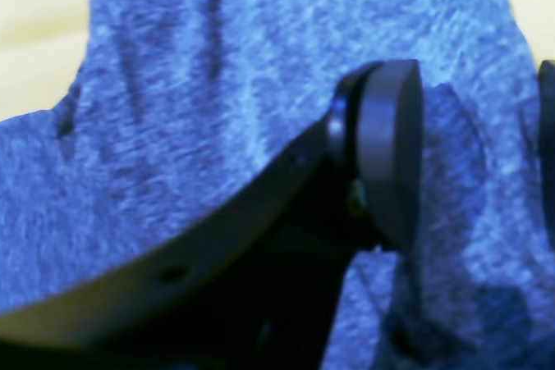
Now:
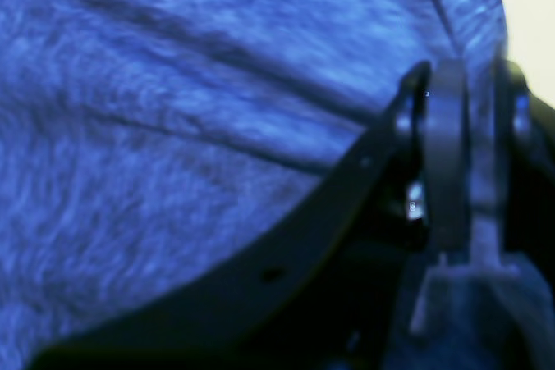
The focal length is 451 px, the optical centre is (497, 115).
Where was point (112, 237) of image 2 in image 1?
out of view
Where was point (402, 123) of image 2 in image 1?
on the gripper
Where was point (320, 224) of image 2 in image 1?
on the gripper
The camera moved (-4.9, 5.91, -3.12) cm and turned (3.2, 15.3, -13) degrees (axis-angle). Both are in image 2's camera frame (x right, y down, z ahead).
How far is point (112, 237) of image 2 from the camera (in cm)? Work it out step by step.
Same point in image 1: out of view, so can't triangulate
Depth by eye ≈ 11.5 cm
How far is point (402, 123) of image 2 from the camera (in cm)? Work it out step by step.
Same point in image 1: it moves with the camera, so can't triangulate
Depth by eye ≈ 9.2 cm
